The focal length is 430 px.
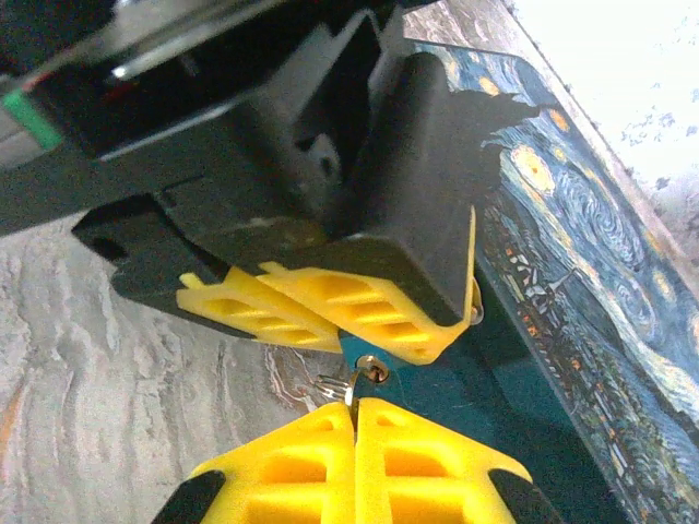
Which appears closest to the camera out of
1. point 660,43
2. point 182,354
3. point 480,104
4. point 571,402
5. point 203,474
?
point 203,474

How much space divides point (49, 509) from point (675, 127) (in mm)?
547

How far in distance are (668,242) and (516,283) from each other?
1.322 ft

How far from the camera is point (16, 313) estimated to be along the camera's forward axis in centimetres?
12.0

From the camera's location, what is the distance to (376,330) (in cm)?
8.7

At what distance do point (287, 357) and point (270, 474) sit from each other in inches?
3.42

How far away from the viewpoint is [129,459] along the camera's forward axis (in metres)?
0.12

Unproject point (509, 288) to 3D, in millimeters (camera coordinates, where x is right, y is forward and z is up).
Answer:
(44, 119, -7)

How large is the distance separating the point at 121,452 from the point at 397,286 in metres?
0.10

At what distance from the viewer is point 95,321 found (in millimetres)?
130

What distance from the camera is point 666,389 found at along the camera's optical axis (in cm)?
13.8

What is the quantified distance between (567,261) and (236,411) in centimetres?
12.0

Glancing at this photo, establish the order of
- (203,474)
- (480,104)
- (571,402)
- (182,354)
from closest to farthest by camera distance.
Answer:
(203,474), (571,402), (182,354), (480,104)

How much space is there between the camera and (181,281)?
71 millimetres

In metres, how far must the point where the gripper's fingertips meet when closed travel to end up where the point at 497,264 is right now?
0.06

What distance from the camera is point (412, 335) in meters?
0.09

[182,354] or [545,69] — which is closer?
[182,354]

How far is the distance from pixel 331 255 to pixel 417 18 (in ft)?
1.17

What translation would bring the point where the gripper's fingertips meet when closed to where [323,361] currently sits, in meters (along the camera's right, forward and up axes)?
(-0.011, 0.071, -0.003)

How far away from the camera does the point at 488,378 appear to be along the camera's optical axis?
11.6 centimetres

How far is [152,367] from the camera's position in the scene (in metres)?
0.13

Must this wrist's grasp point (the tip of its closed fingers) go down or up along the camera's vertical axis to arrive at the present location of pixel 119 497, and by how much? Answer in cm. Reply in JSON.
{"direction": "down", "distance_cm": 2.8}

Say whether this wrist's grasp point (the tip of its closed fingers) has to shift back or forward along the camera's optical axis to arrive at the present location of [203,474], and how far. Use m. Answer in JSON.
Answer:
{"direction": "back", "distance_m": 0.030}

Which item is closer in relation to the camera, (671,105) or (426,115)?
(426,115)

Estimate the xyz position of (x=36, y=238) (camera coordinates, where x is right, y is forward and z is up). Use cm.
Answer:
(-9.8, 13.1, 0.7)

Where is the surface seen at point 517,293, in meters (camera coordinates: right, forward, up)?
(0.047, 0.119, -0.009)

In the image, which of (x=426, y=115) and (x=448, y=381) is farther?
(x=448, y=381)
